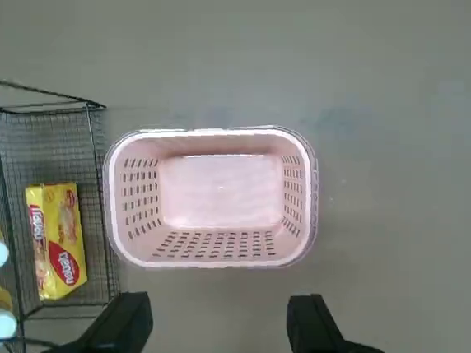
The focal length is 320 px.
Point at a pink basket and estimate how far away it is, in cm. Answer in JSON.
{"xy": [212, 252], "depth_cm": 50.8}
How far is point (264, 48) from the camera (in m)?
0.584
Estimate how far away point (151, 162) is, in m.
0.567
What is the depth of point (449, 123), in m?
0.588
